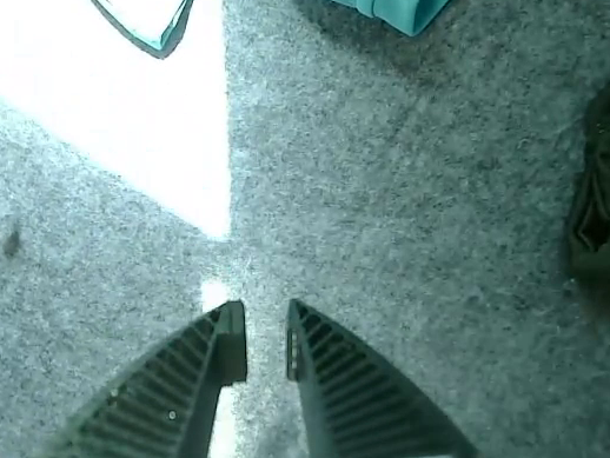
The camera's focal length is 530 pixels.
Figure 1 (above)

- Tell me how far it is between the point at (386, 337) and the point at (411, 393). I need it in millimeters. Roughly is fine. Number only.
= 151
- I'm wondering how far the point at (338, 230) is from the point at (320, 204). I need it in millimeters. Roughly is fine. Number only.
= 15
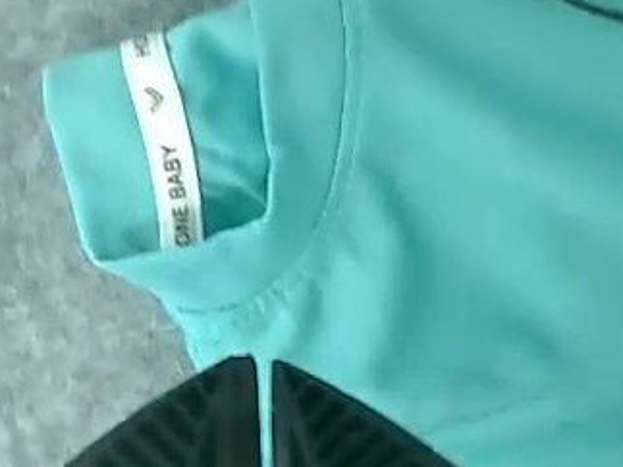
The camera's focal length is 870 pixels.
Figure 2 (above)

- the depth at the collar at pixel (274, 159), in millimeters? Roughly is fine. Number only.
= 195
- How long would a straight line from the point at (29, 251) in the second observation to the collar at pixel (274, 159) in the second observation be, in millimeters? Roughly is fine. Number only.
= 74
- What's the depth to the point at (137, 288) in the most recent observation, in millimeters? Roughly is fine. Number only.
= 227
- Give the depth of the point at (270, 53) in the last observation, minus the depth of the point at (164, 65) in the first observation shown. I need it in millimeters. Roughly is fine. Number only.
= -54
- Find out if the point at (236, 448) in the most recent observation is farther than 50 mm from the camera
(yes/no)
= yes
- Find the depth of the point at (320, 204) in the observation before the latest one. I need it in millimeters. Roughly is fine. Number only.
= 248
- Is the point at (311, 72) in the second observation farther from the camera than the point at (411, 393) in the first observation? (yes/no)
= yes
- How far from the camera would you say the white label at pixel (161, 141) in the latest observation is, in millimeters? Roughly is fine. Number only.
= 193
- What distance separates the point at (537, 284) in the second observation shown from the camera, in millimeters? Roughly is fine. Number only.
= 209
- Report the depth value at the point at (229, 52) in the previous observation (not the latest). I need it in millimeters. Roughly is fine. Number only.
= 246
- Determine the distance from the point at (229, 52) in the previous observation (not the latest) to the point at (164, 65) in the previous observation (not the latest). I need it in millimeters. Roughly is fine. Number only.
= 31
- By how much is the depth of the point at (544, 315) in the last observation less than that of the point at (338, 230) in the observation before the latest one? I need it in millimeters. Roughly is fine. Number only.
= 38
